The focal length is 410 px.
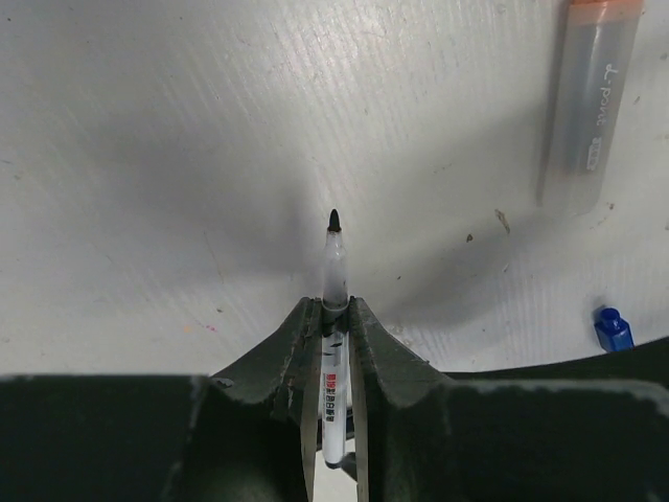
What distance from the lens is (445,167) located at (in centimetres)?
15.9

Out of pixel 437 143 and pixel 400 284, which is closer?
pixel 437 143

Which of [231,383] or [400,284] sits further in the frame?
[400,284]

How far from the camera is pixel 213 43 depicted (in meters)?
0.12

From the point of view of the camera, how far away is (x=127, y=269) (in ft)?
0.49

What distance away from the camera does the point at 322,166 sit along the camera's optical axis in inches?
5.83

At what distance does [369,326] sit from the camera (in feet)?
0.36

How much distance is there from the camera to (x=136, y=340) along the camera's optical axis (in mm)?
165

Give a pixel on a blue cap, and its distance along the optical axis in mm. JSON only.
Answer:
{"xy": [614, 329], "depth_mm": 220}

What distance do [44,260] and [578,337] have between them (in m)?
0.26

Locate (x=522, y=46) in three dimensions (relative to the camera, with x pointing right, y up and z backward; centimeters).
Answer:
(6.6, 7.4, -14.3)

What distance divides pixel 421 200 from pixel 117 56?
11.4 cm

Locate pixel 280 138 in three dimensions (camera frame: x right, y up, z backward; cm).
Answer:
(-1.8, 4.0, -14.0)

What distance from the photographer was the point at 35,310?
149mm

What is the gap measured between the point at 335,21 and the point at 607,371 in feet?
0.47

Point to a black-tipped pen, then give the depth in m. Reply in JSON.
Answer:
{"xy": [333, 261], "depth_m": 0.138}

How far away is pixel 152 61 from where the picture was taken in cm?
12.0

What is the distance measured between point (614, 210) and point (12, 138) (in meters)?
0.24
